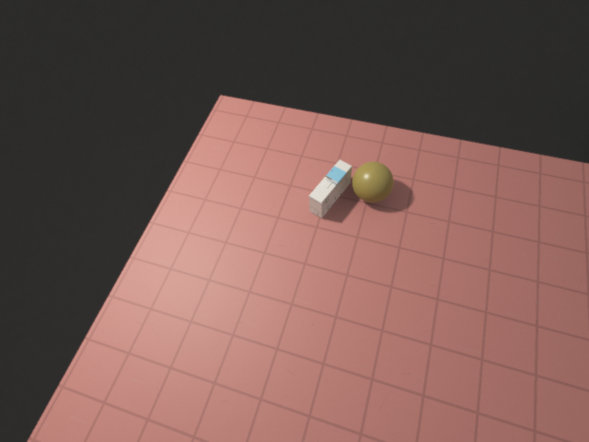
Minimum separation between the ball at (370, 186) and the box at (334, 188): 0.006 meters
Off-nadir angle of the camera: 30°
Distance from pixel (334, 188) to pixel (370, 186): 0.048 meters
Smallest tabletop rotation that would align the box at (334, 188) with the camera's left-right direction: 53°
